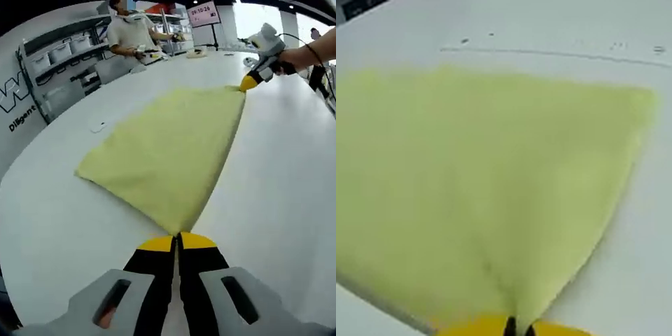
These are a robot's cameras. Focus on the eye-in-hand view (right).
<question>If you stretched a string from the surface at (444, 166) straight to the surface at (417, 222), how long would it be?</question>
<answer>4.4 cm</answer>
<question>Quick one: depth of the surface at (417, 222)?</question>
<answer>17.3 cm</answer>
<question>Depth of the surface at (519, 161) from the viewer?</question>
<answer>19.4 cm</answer>
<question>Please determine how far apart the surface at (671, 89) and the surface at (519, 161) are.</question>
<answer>14.7 cm</answer>
